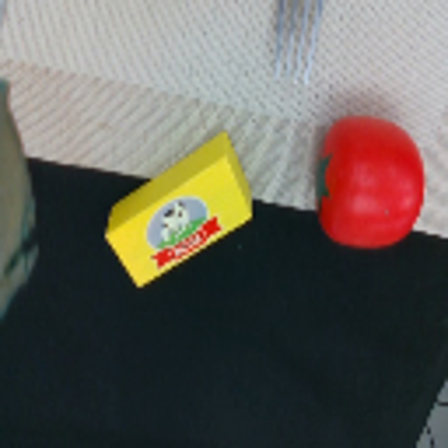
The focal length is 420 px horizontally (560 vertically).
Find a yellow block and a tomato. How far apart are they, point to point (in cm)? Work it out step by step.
Yellow block: pixel (204, 197), depth ≈ 24.5 cm
Tomato: pixel (372, 176), depth ≈ 21.9 cm
Gap in the image plane ≈ 8.7 cm
Depth gap = 24.5 - 21.9 = 2.6 cm
Straight-line distance = √(gap in the image plane² + depth gap²) = √(8.7² + 2.6²) = 9.1 cm
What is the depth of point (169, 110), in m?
0.239
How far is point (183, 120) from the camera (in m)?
0.241
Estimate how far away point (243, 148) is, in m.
0.249
